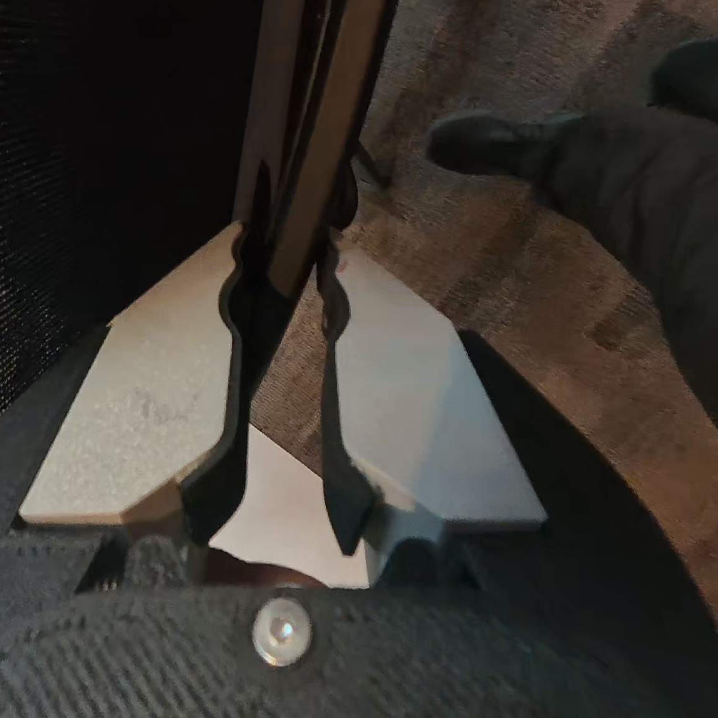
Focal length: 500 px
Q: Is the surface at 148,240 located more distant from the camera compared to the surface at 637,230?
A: no
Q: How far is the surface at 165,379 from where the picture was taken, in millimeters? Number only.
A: 81
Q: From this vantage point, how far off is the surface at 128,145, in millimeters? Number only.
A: 128
